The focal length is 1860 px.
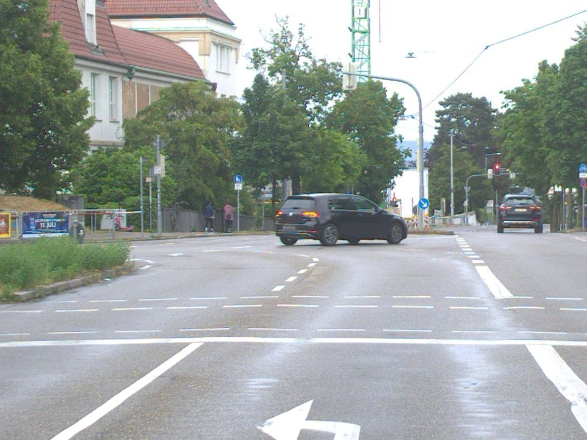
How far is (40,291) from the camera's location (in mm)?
26680

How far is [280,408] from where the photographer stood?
1276cm

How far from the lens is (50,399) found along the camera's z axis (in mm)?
13609

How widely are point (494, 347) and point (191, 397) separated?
200 inches

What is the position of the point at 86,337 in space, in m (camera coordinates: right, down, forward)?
(-2.09, 1.18, 18.92)

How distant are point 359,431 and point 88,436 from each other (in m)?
1.68

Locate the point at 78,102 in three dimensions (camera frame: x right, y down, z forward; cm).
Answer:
(-885, -481, 7725)

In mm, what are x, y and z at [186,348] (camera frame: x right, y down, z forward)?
(-989, 1187, 17390)

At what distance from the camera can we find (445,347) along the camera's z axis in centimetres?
1745

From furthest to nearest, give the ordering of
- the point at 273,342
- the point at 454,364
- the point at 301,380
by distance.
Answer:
the point at 273,342
the point at 454,364
the point at 301,380

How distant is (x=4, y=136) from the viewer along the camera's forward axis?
75.3 meters

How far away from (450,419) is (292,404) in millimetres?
1304

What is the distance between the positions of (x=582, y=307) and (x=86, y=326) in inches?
265

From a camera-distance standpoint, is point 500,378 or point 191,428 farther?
point 500,378

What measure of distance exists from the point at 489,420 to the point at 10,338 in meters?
7.97

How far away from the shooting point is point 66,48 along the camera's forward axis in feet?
255

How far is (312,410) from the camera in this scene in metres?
12.6

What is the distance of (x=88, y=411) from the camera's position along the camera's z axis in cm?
1269

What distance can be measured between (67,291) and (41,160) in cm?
5256

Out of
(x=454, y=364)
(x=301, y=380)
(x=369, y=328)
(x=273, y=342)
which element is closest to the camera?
(x=301, y=380)

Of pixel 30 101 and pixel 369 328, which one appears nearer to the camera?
pixel 369 328

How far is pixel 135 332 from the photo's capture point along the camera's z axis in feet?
64.0
